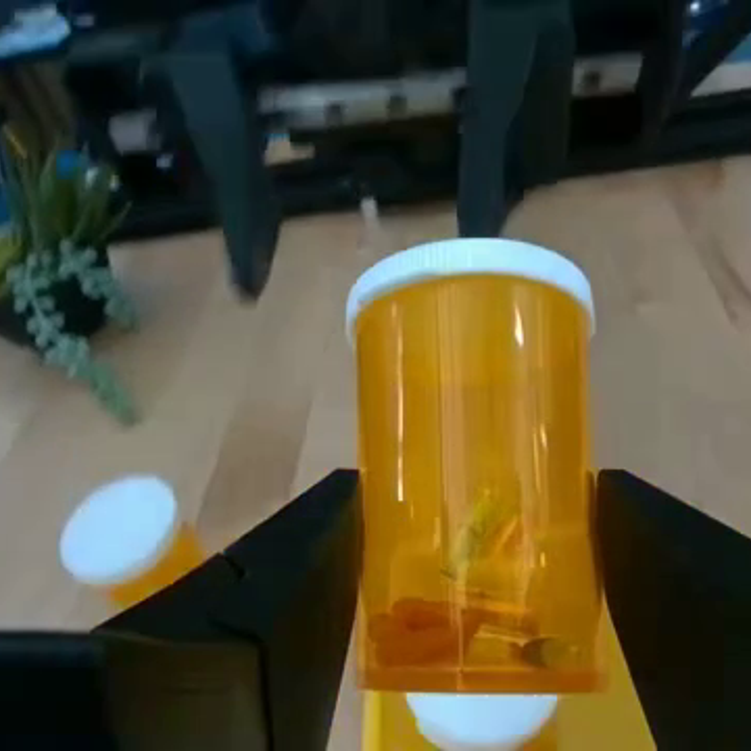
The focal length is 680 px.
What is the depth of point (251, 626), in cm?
6.0
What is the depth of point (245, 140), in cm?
19.2
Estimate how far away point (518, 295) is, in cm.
10.4
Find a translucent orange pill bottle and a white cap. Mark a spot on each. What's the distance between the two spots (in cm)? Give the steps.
Translucent orange pill bottle: pixel (470, 309), depth ~ 10.3 cm
White cap: pixel (119, 533), depth ~ 25.4 cm
Offset in the image plane ~ 13.4 cm
Depth offset = 25.4 - 10.3 = 15.1 cm
Total distance = sqrt(offset in the image plane**2 + depth offset**2) = sqrt(13.4**2 + 15.1**2) = 20.2 cm
